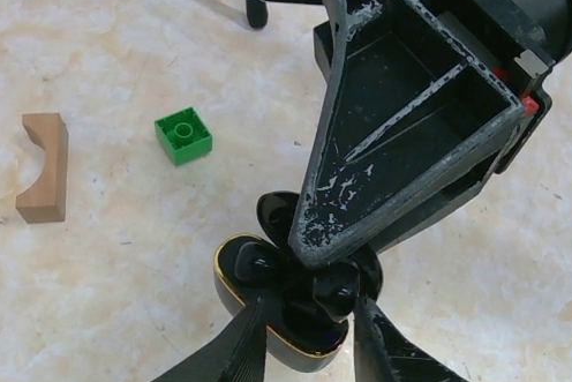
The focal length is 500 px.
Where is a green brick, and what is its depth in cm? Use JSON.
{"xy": [185, 136], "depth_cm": 37.2}
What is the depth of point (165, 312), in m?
0.338
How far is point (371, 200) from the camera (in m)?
0.154
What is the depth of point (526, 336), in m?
0.381
